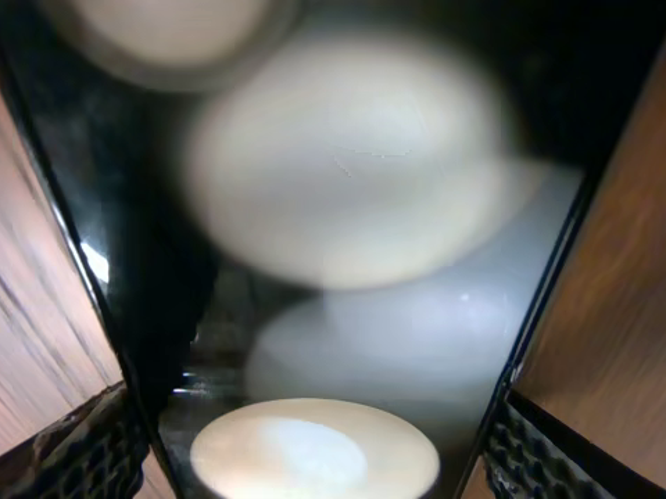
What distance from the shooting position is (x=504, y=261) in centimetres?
6.7

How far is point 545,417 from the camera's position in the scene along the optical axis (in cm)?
7.9

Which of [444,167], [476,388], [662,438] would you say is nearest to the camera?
[444,167]

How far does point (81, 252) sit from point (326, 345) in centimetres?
4.2

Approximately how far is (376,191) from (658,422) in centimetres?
9.6

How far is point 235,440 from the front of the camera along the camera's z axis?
9.1 cm

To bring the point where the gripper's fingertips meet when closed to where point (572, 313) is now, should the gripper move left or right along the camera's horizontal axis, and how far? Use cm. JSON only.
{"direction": "right", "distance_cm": 4.5}

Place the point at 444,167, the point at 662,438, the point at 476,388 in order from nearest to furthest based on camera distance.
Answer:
the point at 444,167 < the point at 476,388 < the point at 662,438

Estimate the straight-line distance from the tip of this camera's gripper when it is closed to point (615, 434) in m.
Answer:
0.07

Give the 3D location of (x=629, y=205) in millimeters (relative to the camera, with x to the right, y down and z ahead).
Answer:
(43, -6, 66)

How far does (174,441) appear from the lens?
93mm

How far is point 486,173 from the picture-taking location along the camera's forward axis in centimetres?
5.9

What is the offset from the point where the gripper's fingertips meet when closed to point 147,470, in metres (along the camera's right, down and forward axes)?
(-0.045, 0.023, 0.019)

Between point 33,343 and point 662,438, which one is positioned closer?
point 33,343

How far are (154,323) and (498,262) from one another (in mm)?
56

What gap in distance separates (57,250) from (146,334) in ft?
0.07

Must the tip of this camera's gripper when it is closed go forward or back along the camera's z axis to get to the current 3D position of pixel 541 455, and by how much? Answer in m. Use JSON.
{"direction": "back", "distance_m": 0.019}

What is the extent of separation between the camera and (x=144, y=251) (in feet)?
0.22

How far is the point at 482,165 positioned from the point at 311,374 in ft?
0.15

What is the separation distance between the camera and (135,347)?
3.13 inches

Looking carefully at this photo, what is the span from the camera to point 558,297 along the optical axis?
0.251ft

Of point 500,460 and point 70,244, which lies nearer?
point 70,244

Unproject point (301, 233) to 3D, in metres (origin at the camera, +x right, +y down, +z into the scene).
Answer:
(-0.004, -0.002, 0.063)

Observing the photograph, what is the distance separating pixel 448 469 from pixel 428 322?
4.4 centimetres

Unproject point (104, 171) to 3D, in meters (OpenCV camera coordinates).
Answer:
(-0.031, -0.011, 0.061)

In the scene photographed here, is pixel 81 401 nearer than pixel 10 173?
No

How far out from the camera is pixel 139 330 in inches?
3.03
